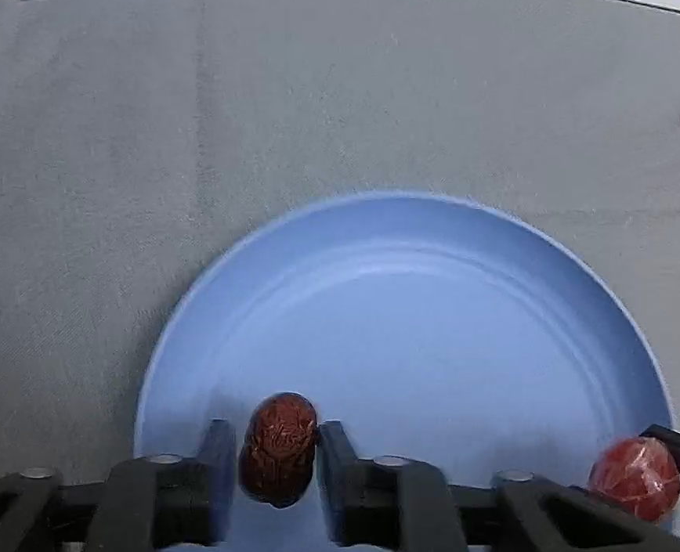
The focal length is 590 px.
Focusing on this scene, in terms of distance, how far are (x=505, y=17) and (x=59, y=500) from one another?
373 millimetres

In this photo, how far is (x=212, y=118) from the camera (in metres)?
0.272

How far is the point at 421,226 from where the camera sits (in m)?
0.232

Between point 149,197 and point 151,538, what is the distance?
0.640 ft

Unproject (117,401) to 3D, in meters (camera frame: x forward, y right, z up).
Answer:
(0.197, -0.080, -0.045)

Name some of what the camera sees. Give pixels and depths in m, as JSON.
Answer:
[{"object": "wrinkled dark red date", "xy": [279, 450], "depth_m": 0.135}, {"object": "blue plate", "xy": [414, 280], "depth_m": 0.229}]

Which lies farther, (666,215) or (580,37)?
(580,37)

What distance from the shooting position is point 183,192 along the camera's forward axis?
248mm

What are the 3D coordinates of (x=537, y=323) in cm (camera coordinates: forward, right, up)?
(22.7, 8.1, -1.9)

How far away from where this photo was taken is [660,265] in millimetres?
265

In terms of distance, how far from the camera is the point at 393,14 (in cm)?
33.3

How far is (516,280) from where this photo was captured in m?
0.231

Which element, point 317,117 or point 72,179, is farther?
point 317,117

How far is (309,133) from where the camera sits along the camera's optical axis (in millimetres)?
275

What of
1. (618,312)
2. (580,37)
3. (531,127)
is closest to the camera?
(618,312)

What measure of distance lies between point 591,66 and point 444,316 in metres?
0.227

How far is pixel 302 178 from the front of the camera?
261 millimetres

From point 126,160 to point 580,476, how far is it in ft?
0.775
